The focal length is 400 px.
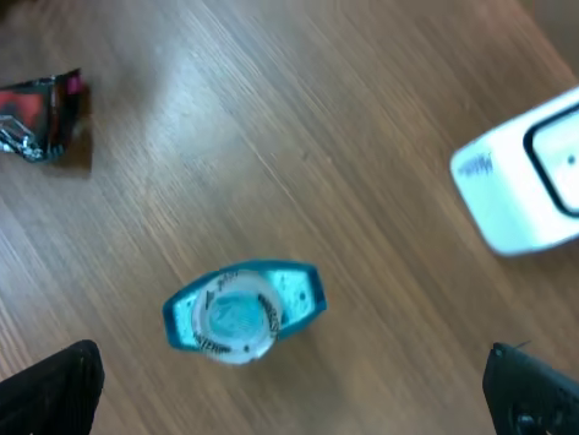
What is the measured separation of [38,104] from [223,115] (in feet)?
0.47

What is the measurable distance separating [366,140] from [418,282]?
0.406 ft

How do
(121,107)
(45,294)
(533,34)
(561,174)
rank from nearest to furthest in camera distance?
(561,174) < (45,294) < (121,107) < (533,34)

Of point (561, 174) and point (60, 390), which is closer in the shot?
point (60, 390)

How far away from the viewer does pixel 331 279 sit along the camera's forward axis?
0.31 m

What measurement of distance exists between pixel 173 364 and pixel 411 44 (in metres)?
0.33

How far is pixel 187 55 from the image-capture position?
33.6 centimetres

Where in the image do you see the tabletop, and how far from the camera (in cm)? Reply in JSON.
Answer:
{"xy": [310, 143], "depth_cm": 32.9}

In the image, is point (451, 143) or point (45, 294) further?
point (451, 143)

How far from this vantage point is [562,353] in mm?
314

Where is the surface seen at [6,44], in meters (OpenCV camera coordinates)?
(-0.235, -0.144, 0.329)

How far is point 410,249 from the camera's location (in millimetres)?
320

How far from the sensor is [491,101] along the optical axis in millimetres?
343

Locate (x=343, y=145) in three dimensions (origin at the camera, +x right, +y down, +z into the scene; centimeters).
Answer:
(4.5, -6.0, 33.1)

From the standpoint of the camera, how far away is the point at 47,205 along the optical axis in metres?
0.31

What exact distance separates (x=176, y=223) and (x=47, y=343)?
0.13m

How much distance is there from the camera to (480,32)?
0.35 m

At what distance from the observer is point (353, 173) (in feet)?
1.07
